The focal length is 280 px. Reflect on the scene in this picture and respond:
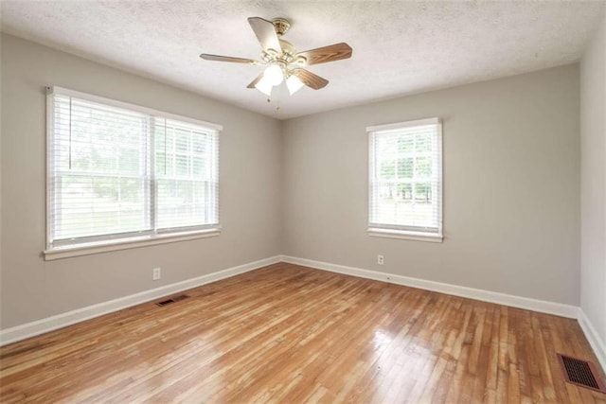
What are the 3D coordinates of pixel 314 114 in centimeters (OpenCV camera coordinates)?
(20, -149, 486)

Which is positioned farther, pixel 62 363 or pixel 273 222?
pixel 273 222

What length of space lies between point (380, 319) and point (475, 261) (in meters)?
1.52

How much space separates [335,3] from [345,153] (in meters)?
2.64

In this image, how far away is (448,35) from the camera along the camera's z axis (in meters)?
2.42

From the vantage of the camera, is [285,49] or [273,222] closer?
[285,49]

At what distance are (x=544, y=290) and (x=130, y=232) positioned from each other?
15.2ft

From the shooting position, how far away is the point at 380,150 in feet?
13.8

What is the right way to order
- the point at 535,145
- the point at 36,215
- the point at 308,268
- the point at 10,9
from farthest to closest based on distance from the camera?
the point at 308,268 > the point at 535,145 > the point at 36,215 > the point at 10,9

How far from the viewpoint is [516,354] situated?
2270 millimetres

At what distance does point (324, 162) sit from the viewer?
4.78 metres

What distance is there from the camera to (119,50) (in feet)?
8.88

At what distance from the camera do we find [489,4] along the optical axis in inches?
79.6

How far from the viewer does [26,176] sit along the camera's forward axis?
2.51 metres

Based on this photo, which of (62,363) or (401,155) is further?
(401,155)

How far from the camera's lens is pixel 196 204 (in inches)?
155

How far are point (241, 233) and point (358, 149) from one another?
227 cm

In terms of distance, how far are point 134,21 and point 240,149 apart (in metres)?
2.34

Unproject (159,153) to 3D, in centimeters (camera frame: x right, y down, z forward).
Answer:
(-176, -59, 348)

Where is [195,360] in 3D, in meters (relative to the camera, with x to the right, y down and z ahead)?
(-0.82, 1.22, 2.17)

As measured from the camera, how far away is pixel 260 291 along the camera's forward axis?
3.67 m

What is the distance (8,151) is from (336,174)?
12.4 feet

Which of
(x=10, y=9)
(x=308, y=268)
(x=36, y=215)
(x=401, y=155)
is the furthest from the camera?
(x=308, y=268)
